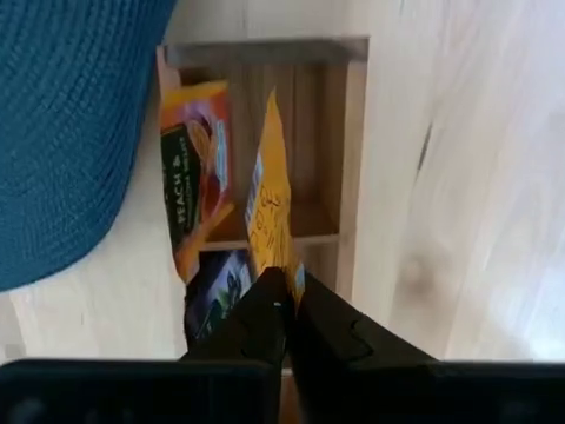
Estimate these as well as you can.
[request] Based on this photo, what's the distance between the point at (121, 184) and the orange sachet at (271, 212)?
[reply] 11.4 centimetres
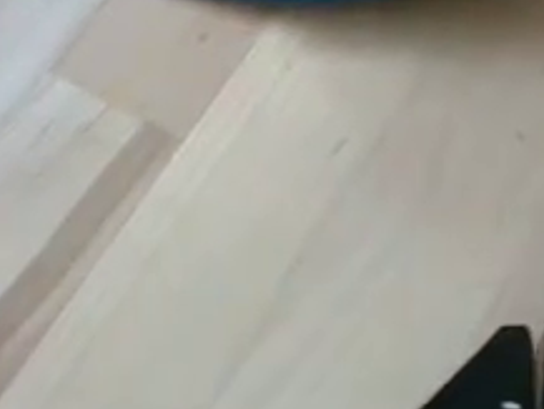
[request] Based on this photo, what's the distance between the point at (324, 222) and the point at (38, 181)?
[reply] 7.9 centimetres
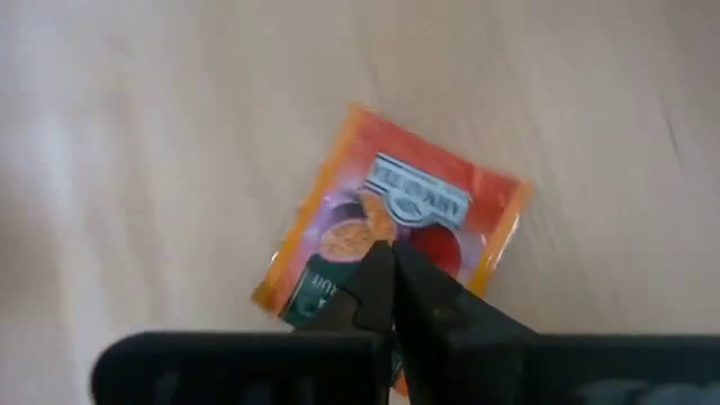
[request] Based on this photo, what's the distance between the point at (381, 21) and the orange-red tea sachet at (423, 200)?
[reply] 6.6 centimetres
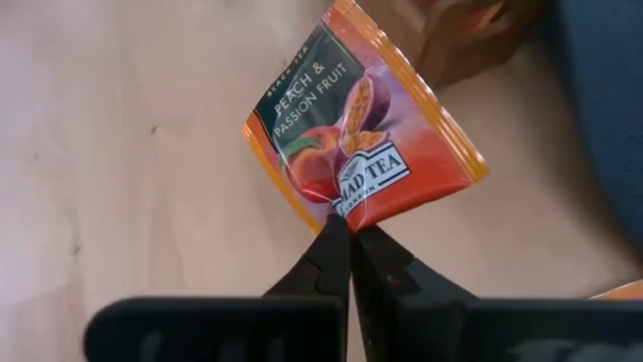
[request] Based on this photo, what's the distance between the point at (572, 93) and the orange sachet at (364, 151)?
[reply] 17.0 centimetres
